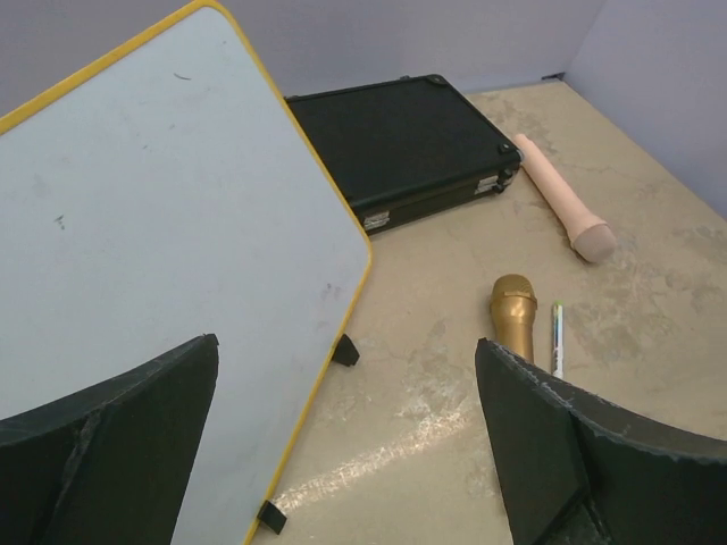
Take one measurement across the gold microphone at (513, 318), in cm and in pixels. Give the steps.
Actual span ≈ 4.2 cm
Endpoints: (492, 317), (533, 319)
Span in pixels = sqrt((533 - 492)^2 + (319 - 317)^2) = 41 px
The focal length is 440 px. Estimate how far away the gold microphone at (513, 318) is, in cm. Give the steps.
Distance = focal length * actual span / span in pixels = 440 * 4.2 / 41 = 45.1 cm
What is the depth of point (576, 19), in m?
0.790
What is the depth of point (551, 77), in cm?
88.2
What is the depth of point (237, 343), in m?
0.317
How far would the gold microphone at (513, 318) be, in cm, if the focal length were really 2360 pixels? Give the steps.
Distance = focal length * actual span / span in pixels = 2360 * 4.2 / 41 = 241.8 cm
